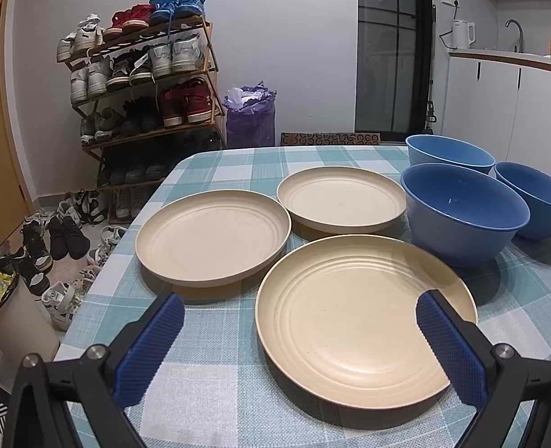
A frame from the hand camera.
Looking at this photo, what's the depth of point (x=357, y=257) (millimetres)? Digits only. 290
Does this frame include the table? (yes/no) Yes.
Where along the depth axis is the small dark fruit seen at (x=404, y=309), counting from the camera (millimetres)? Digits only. No small dark fruit in this image.
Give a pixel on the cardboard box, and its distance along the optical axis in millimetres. Not in view.
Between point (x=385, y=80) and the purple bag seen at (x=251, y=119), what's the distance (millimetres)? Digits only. 1344
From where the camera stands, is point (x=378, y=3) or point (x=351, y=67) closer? point (x=351, y=67)
